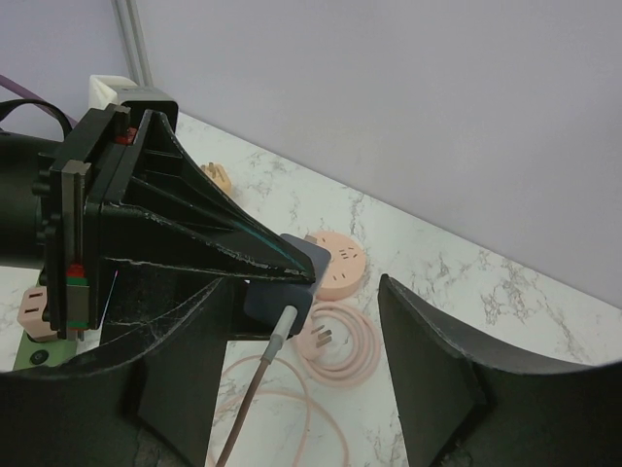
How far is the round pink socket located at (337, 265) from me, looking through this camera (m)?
It's about 0.511 m away.
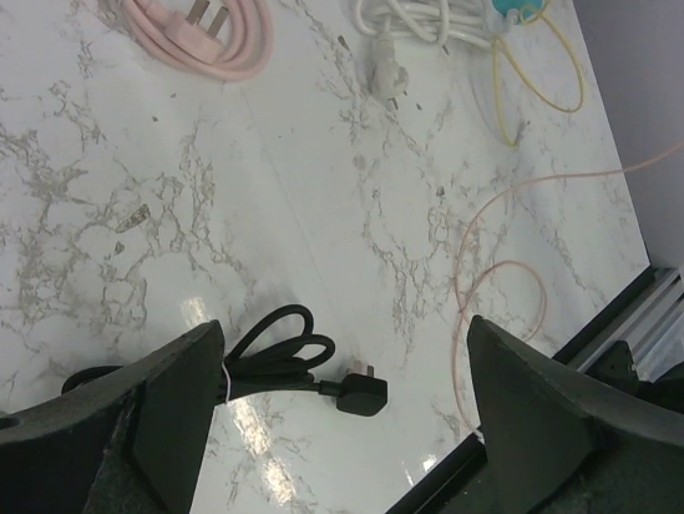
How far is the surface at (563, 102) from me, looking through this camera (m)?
It's about 0.612 m away.
